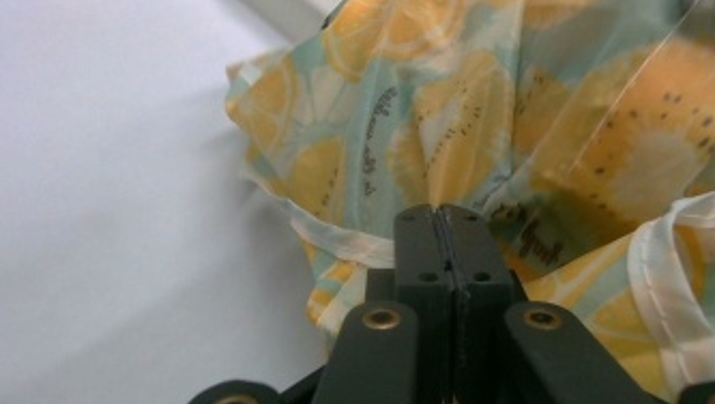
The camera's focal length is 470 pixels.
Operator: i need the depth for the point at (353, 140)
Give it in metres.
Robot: 0.145m
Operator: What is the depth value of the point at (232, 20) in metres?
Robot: 0.325m
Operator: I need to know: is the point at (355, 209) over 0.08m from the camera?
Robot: Yes
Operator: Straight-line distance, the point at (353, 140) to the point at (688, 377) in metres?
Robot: 0.104m
